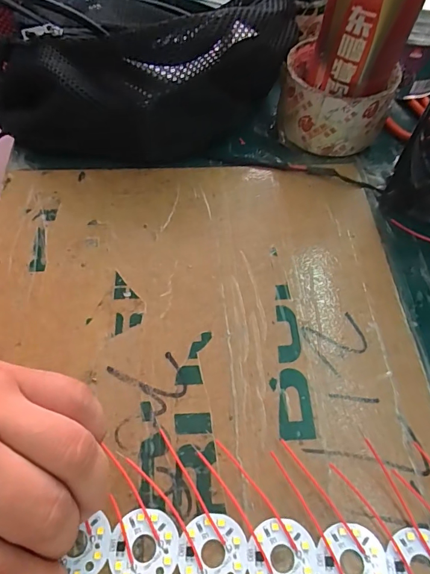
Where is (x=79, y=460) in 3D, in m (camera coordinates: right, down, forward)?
(-0.050, 0.064, 0.148)

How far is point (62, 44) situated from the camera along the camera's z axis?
281mm

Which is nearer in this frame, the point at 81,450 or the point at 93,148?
the point at 81,450

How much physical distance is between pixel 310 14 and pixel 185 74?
0.551 feet

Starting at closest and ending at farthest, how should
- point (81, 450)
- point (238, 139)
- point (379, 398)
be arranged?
point (81, 450), point (379, 398), point (238, 139)

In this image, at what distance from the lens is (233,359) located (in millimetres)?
223

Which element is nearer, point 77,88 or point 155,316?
point 155,316

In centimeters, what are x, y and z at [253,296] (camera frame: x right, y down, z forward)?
(2.4, 0.6, 24.4)

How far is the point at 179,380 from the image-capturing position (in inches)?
8.57

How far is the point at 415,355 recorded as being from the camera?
0.228 metres

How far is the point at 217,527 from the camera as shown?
0.182m

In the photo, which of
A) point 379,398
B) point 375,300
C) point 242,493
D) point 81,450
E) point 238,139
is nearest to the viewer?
point 81,450

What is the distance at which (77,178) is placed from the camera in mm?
293

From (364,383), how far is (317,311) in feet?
0.158

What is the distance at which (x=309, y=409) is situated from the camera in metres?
0.211

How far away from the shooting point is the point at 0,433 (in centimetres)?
14.0

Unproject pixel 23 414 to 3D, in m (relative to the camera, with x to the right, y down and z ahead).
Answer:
(-0.071, 0.047, 0.148)

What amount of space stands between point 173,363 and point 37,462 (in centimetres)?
9.2

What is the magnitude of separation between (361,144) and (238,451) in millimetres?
243

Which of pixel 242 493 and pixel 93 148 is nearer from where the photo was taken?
pixel 242 493

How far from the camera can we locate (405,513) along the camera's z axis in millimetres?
188

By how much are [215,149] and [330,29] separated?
10.8 cm

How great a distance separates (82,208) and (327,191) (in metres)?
0.174
